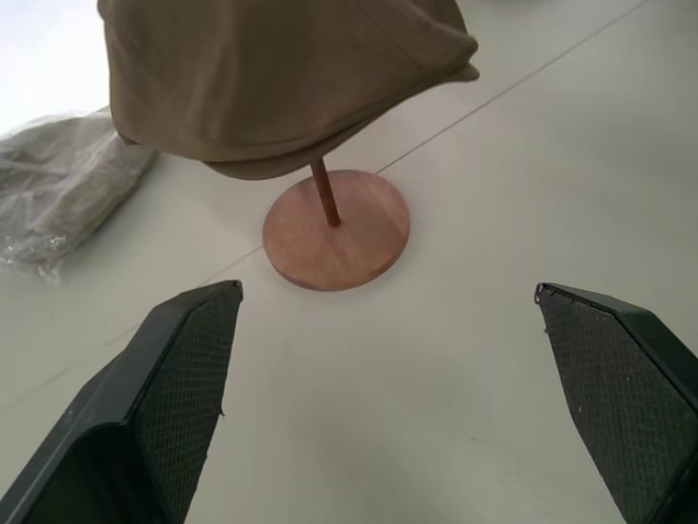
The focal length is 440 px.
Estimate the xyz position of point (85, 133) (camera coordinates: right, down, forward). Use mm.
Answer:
(-326, -159, 530)

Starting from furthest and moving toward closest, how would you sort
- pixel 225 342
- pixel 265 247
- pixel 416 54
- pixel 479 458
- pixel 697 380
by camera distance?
pixel 265 247, pixel 479 458, pixel 416 54, pixel 225 342, pixel 697 380

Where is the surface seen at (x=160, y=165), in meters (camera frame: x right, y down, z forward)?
(-0.228, -0.117, 0.522)

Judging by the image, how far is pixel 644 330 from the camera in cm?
7.2

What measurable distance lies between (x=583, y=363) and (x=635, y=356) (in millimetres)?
16

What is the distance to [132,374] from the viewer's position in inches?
2.47

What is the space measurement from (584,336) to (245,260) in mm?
358

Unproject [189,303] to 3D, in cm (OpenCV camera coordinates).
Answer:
(-2.9, 0.8, 7.8)

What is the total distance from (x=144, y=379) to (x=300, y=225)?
1.165ft

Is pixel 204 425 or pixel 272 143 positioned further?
pixel 272 143

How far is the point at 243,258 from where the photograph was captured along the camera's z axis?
41.4cm

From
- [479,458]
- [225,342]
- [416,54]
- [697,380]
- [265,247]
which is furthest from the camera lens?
[265,247]

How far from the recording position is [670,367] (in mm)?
64

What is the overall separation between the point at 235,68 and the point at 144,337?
0.575 ft

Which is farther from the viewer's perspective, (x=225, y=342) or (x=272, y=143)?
(x=272, y=143)

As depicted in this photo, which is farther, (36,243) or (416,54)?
(36,243)

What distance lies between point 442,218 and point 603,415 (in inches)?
13.23

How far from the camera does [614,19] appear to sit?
56.3 centimetres

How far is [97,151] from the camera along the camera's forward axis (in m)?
0.492

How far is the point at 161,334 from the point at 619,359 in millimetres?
77

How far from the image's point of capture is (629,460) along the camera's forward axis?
0.233 feet

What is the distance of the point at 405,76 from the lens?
0.212 m

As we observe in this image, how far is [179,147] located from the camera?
24.2 centimetres
